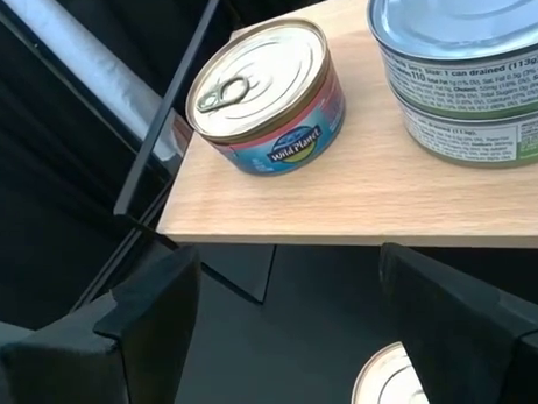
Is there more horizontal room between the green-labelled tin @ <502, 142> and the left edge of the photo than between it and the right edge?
Yes
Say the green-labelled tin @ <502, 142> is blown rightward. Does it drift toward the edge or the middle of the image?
The edge
